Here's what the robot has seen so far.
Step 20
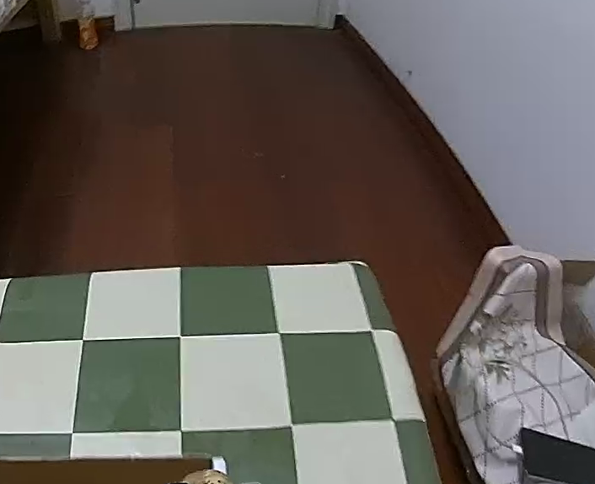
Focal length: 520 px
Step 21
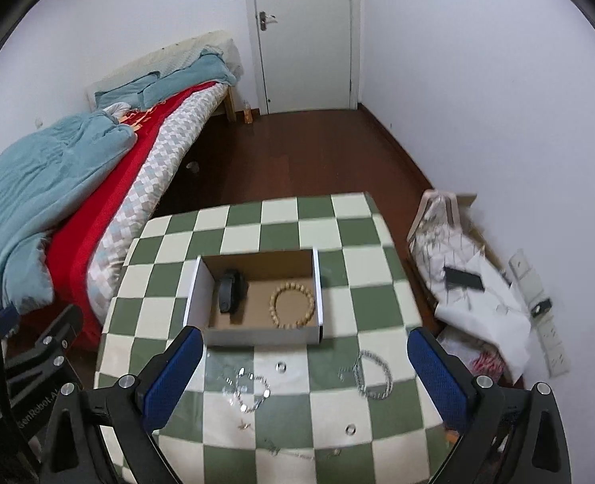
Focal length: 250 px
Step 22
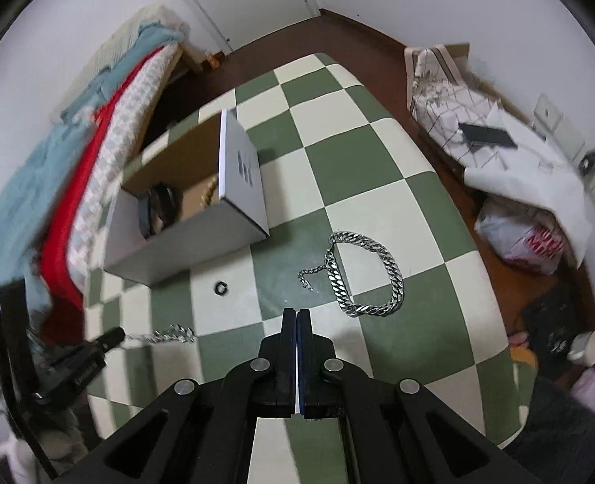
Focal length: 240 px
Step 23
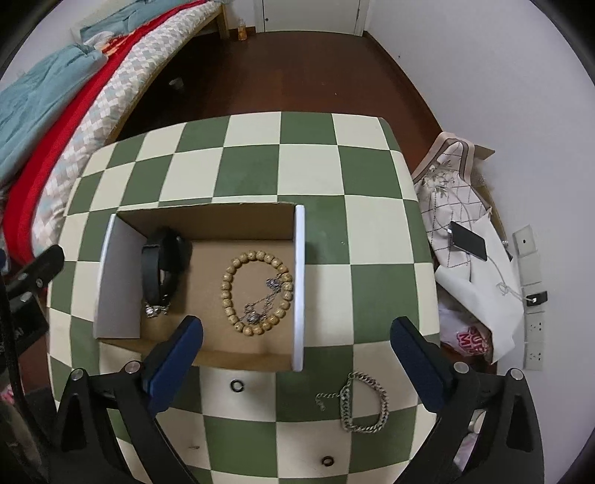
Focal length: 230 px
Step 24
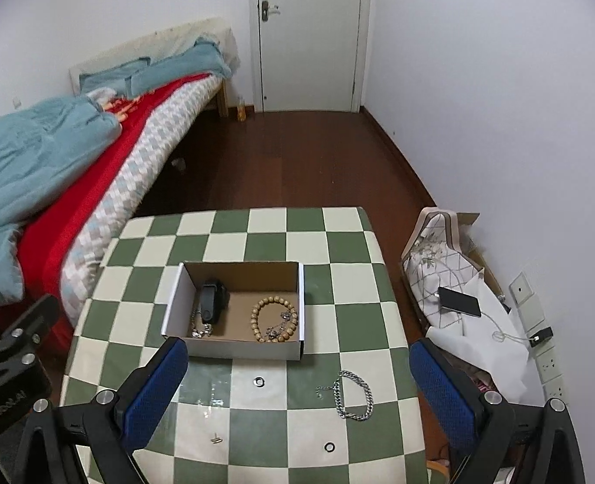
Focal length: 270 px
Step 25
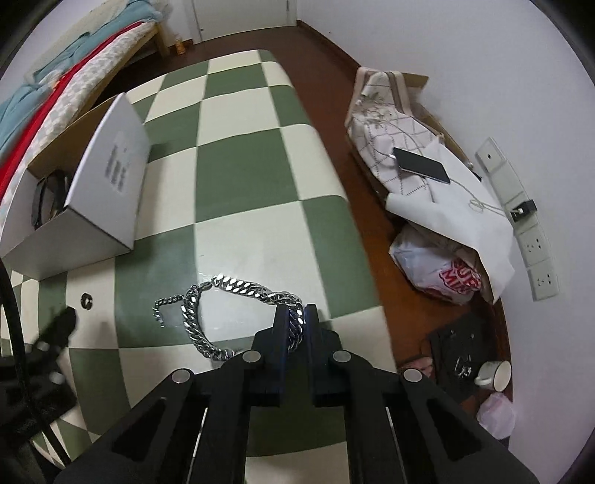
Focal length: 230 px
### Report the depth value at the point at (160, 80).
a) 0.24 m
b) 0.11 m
a

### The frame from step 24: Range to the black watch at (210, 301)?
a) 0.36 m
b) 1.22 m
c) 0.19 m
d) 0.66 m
a

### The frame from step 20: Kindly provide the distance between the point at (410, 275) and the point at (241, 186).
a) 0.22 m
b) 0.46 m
b

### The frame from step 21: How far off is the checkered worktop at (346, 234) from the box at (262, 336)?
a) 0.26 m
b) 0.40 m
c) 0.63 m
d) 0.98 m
a

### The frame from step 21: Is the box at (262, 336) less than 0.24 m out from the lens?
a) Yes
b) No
b

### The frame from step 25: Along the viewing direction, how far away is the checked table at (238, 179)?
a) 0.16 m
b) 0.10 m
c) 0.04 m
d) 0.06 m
a

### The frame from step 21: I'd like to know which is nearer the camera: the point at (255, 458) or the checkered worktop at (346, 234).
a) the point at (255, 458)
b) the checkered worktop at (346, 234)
a

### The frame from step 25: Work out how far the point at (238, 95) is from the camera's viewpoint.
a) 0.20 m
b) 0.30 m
a

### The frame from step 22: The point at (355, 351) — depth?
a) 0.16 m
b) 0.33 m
a

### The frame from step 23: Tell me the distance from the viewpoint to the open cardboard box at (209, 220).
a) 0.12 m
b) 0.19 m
b

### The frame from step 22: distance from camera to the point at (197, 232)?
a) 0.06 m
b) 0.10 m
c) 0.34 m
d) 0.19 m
d

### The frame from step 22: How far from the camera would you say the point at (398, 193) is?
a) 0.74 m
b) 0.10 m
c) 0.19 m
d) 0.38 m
c

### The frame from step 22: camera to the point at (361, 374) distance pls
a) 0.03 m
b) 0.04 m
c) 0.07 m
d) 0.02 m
c

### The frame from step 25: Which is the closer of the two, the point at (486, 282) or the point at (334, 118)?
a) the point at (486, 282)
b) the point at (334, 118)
a

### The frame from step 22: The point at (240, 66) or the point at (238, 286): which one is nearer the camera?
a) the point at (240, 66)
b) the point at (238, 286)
b

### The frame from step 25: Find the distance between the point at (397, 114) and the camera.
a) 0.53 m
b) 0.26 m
a

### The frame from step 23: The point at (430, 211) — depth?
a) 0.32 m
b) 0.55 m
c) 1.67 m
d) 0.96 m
b

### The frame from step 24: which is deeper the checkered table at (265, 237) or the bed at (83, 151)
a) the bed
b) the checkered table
a

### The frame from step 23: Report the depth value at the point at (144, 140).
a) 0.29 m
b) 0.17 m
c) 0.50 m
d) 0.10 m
a

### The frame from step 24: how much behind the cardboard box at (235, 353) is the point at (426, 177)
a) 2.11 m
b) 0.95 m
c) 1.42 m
b

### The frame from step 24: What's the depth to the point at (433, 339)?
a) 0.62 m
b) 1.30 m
a

